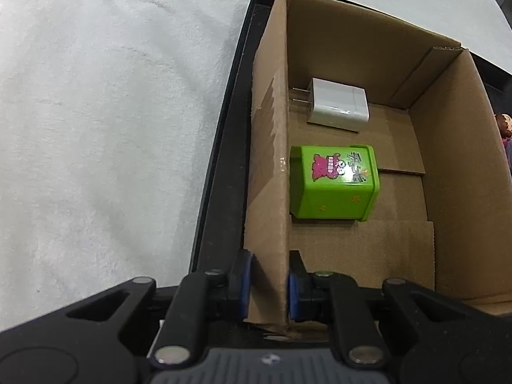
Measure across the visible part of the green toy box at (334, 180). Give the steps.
Physical size ~ 4.4 cm
Opposite edges: (334, 146), (334, 220)
Size in pixels = 220 - 146 = 74 px
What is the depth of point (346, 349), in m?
0.062
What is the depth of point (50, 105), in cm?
20.4
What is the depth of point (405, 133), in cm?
24.7
